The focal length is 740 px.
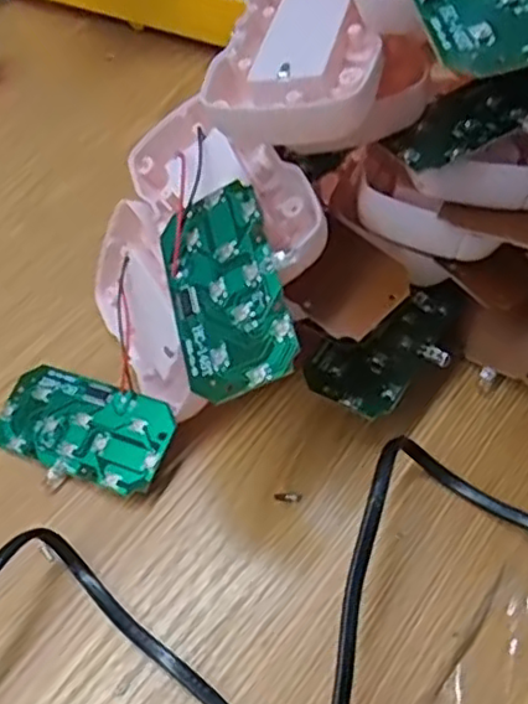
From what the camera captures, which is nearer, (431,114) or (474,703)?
(474,703)

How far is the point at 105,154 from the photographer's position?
1.280ft

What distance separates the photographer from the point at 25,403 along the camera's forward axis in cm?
29.2

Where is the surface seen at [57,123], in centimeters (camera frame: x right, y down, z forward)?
(-11.6, -12.9, 41.9)

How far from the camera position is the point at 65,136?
41.0 cm

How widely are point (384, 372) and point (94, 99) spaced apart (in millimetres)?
257

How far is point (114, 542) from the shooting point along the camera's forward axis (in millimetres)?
260

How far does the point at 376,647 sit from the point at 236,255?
0.438 ft

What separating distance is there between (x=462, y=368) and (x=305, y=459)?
0.247 feet

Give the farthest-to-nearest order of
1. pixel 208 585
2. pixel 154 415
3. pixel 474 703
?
pixel 154 415 → pixel 208 585 → pixel 474 703

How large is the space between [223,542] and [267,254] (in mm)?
101

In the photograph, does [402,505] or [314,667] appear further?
[402,505]

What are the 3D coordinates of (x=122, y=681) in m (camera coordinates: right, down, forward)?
(-0.045, 0.103, 0.229)

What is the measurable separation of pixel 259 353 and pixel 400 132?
0.306 ft

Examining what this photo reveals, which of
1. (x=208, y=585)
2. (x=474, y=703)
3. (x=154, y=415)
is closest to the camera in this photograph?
(x=474, y=703)

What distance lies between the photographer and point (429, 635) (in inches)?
9.24

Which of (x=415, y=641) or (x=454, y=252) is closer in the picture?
(x=415, y=641)

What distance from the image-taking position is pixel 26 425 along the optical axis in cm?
28.7

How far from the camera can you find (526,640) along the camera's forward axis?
0.231 meters

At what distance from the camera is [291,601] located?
243 mm

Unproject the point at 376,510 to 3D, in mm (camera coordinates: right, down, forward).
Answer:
(35, 50, 232)

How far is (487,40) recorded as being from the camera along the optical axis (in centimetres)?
19.5

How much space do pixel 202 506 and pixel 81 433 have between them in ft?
0.181
